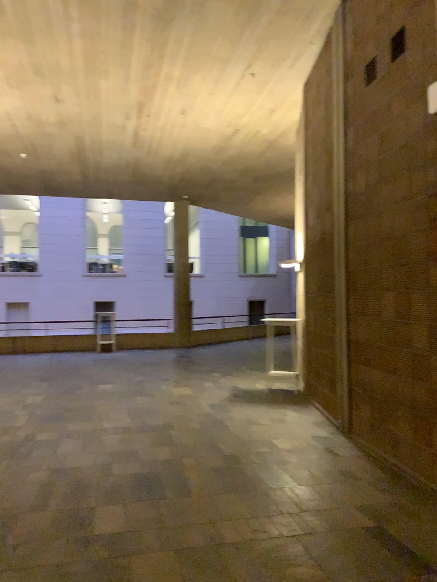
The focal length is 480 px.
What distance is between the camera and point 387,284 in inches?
169

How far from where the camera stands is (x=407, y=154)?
4.09 metres

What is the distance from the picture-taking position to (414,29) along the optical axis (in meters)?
3.93

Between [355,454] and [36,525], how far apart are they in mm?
2819

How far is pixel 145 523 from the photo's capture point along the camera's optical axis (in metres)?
3.20

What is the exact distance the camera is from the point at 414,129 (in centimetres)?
402

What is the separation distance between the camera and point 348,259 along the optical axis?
15.9 feet

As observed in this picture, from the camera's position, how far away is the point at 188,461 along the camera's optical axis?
436 cm

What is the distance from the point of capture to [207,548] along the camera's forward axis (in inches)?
113

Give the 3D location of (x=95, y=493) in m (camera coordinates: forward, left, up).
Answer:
(3.66, 0.92, -1.58)

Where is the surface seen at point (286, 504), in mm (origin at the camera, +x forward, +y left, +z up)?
(3455, -494, -1571)

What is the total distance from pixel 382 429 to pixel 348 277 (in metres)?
1.48

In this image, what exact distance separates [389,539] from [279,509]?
740mm

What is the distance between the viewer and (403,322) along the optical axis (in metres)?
4.11

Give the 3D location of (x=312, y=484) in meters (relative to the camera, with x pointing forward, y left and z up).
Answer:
(3.83, -0.75, -1.58)

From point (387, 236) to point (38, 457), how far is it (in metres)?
3.76
